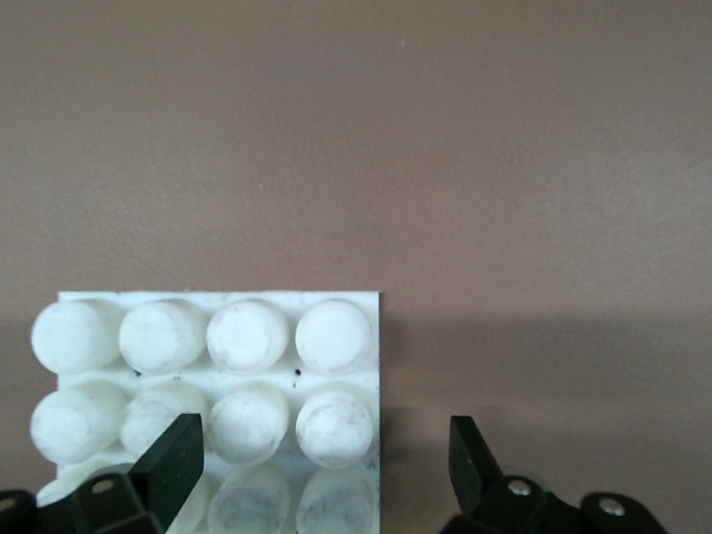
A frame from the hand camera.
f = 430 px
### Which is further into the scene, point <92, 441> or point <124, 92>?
point <124, 92>

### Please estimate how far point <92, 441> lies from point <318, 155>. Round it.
approximately 5 inches

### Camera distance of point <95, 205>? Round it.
approximately 7 inches

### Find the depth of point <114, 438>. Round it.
approximately 6 inches

